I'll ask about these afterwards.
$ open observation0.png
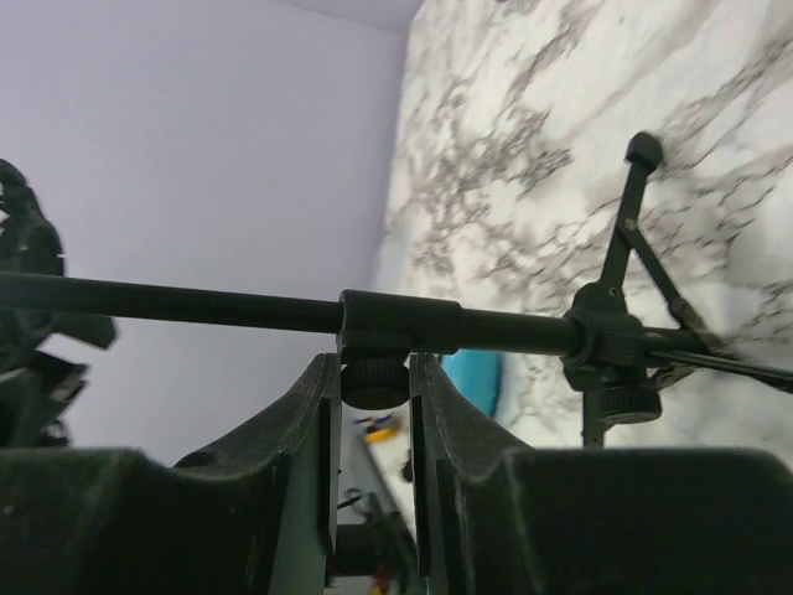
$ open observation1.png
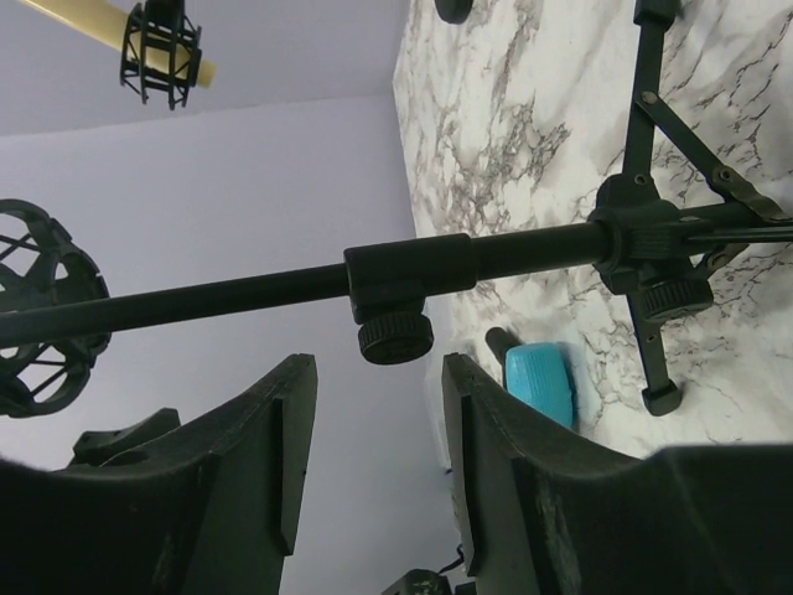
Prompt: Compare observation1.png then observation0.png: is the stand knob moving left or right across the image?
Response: right

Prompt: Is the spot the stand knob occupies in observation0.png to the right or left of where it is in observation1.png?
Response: right

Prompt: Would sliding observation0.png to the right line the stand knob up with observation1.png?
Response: no

